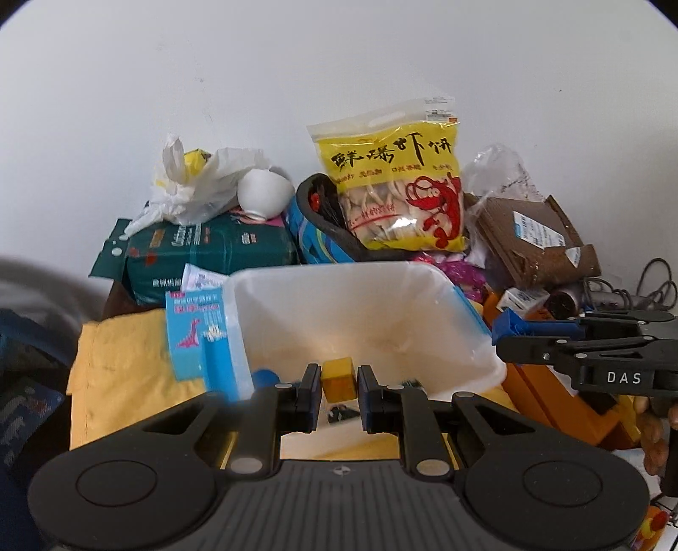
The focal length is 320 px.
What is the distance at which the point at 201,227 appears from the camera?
18.39 inches

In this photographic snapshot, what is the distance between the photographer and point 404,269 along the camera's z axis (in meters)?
0.39

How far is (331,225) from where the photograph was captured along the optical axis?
1.546 ft

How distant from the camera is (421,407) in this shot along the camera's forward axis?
88mm

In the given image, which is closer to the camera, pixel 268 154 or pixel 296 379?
pixel 296 379

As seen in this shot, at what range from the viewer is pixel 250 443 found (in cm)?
6.9

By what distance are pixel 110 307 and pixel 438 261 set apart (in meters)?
0.57

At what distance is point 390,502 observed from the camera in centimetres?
5.0

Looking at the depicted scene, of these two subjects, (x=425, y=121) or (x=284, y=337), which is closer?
(x=284, y=337)

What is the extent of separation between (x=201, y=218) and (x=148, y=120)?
0.22 m

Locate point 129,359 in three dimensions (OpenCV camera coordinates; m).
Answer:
(-0.256, 0.071, 0.322)

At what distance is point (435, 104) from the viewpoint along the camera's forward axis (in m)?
0.48

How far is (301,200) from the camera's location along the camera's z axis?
0.51 metres

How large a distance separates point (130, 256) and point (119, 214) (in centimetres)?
22.2

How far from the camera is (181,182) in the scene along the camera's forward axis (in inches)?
14.12

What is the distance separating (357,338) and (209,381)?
24.5 centimetres

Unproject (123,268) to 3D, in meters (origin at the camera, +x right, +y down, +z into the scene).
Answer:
(-0.319, -0.049, 0.389)

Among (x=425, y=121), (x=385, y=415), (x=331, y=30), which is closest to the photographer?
(x=385, y=415)

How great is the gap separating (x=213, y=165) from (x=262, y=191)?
93mm

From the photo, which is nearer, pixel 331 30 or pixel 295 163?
pixel 331 30

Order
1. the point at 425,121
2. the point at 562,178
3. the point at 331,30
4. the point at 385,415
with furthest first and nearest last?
the point at 562,178 > the point at 425,121 > the point at 331,30 > the point at 385,415

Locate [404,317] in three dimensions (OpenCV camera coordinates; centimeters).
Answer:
(9.6, 2.4, 45.0)

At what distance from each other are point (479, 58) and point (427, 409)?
2.317ft
